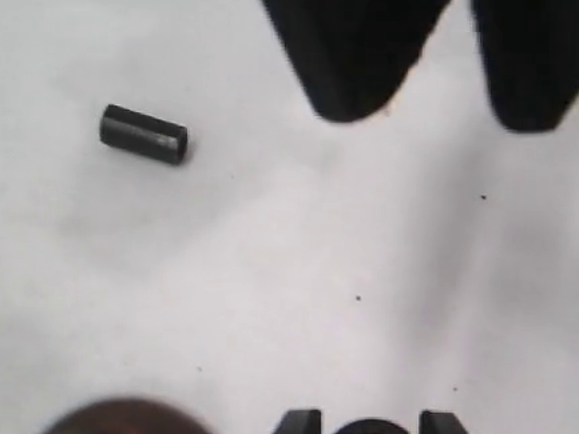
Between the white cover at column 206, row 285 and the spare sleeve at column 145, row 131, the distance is 7 cm.
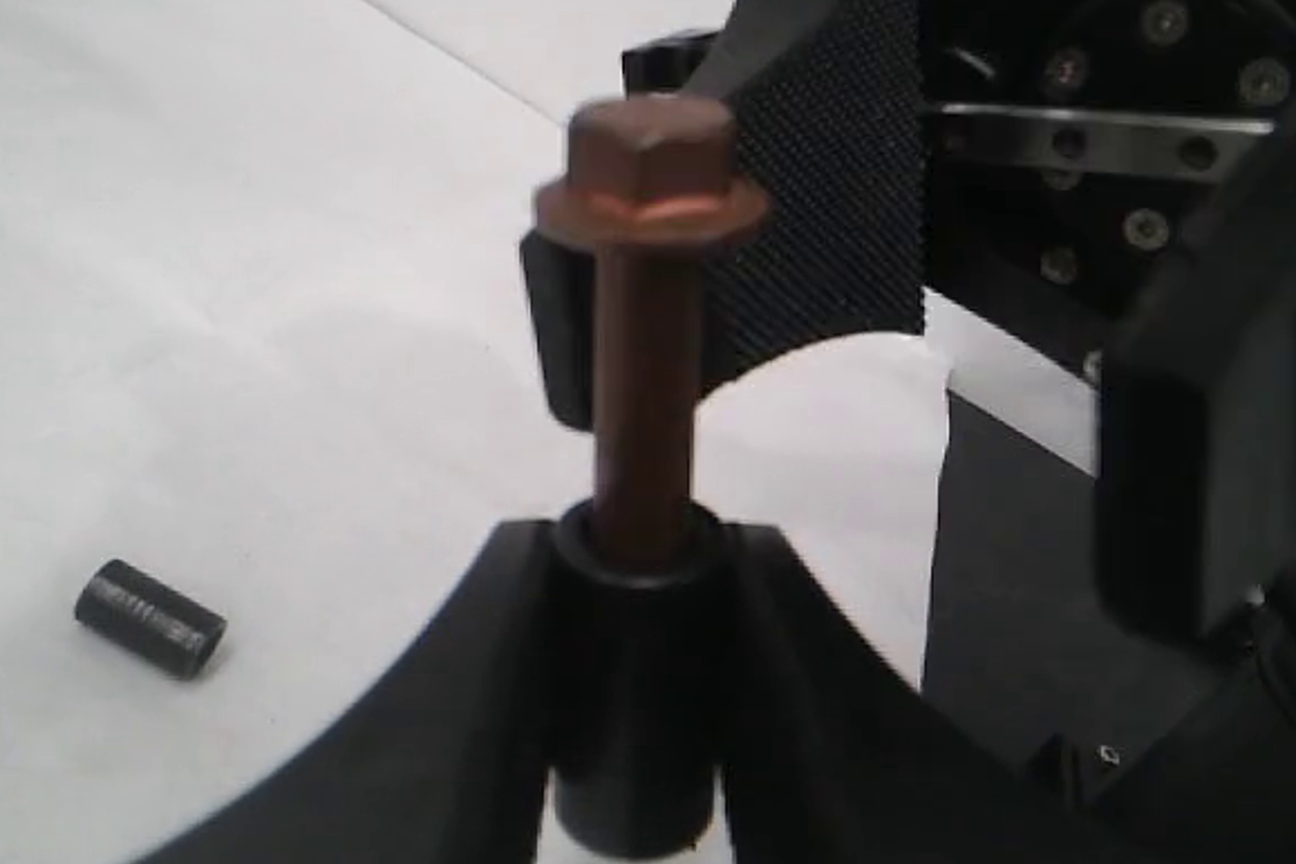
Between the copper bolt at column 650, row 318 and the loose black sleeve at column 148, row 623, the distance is 23 cm.
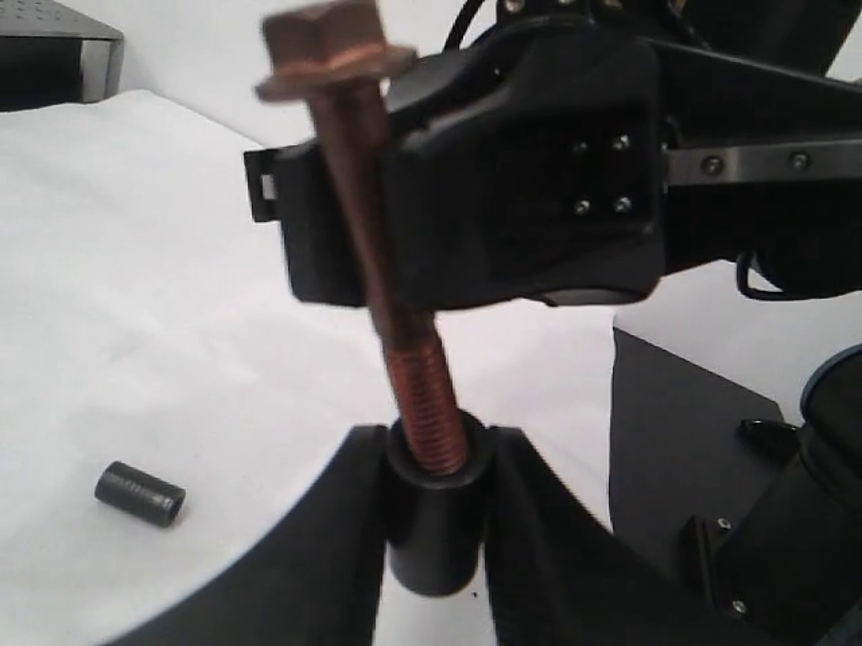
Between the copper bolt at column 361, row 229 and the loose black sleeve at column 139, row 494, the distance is 25 cm.
